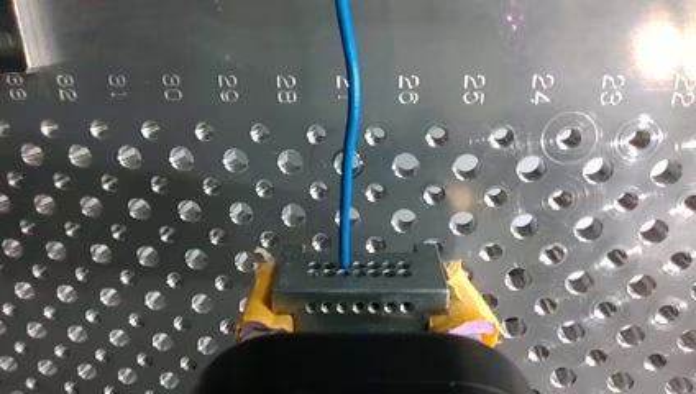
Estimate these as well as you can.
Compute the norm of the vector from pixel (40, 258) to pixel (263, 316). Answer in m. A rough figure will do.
Looks like 0.14 m.
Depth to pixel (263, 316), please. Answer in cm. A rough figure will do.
That's 11 cm.
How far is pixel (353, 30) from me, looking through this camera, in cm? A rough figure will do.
Its depth is about 15 cm.
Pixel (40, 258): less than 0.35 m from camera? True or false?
True.
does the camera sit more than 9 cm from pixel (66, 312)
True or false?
True.
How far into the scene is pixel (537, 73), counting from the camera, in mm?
Depth: 149 mm.
